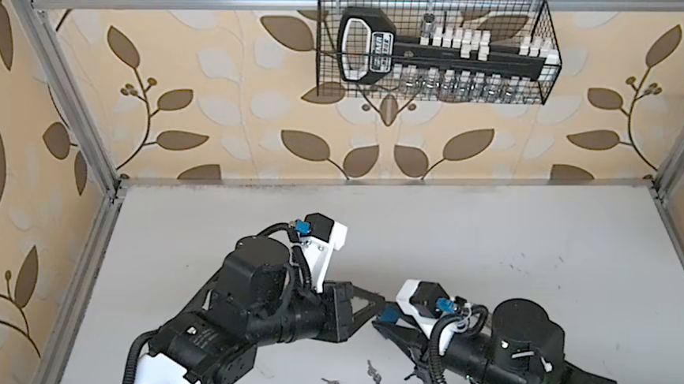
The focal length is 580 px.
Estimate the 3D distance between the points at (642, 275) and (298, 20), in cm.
77.7
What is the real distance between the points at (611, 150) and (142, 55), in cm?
93.5
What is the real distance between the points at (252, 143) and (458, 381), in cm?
62.4
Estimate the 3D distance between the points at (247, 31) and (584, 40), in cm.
59.1
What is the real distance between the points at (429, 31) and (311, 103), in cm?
34.9
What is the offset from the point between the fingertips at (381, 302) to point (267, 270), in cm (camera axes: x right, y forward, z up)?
-12.1, -16.0, 4.8
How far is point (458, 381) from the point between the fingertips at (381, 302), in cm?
29.9
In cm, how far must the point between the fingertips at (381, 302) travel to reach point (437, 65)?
38.3
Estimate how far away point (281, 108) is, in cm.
113.2
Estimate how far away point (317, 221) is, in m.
0.674
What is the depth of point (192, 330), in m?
0.558
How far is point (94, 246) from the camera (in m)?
1.191
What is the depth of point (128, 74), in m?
1.071
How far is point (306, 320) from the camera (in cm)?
63.7
